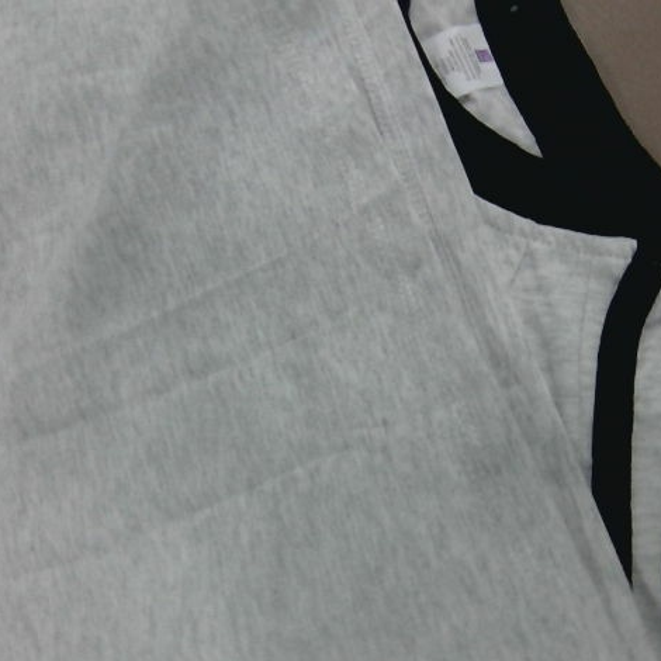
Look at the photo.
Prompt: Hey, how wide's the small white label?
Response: 2.0 cm

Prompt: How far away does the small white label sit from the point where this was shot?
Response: 22.4 cm

